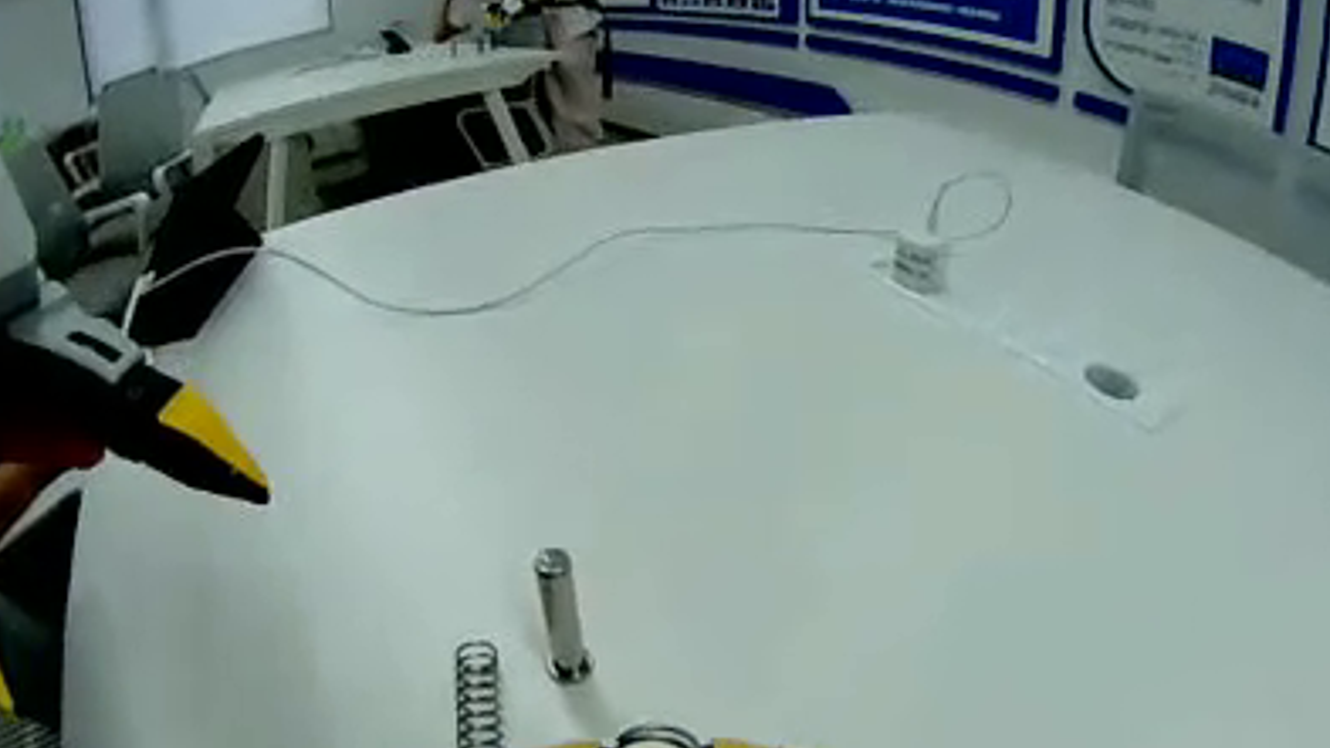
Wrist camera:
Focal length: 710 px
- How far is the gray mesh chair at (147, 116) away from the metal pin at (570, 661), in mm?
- About 3048 mm apart.
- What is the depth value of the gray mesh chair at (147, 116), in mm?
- It's about 2137 mm away.
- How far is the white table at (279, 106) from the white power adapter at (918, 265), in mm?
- About 1920 mm, straight-line.
